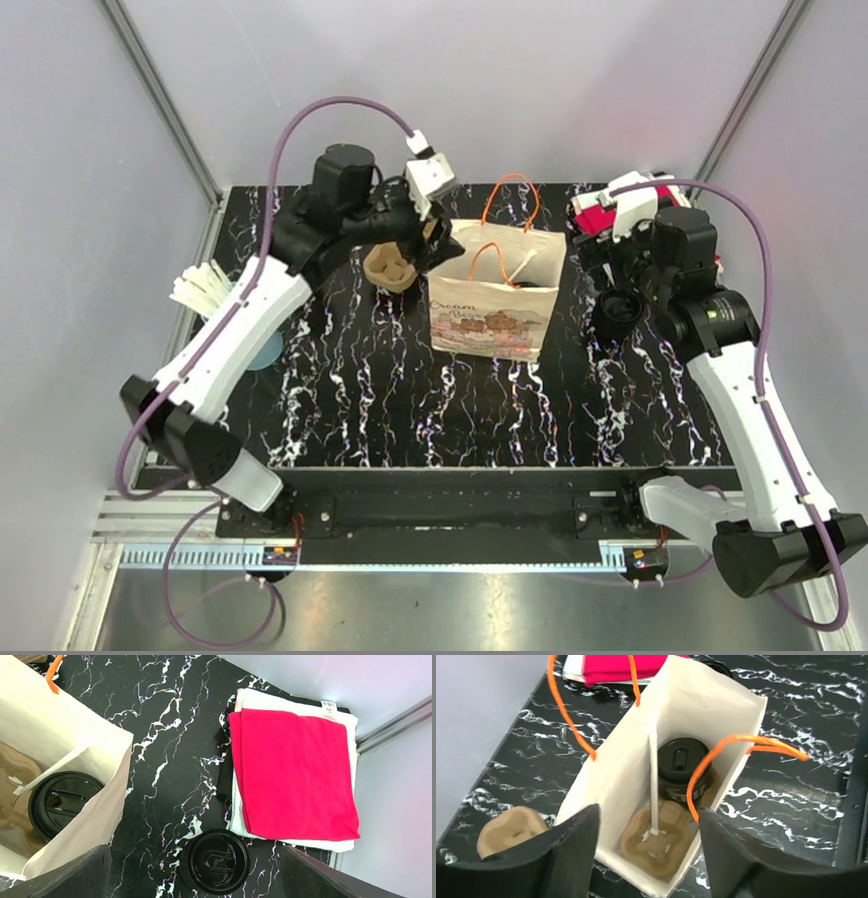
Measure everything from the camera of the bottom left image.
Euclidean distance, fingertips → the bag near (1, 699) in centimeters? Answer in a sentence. The fingertips are 23.8cm from the bag near (1, 699).
